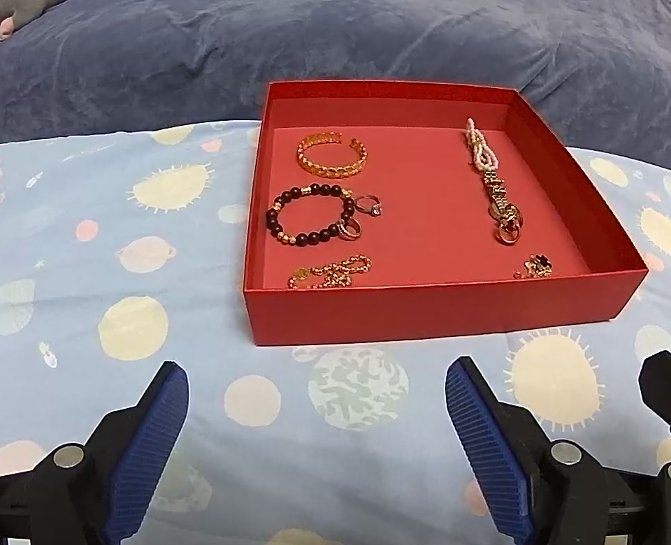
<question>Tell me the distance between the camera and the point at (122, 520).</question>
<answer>roughly 61 mm</answer>
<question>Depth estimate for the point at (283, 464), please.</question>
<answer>roughly 194 mm</answer>
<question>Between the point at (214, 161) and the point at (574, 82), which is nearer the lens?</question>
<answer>the point at (214, 161)</answer>
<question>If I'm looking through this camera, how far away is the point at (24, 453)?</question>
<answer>roughly 177 mm</answer>
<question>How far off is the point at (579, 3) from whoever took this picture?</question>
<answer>roughly 842 mm</answer>
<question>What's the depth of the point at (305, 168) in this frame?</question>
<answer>roughly 346 mm</answer>
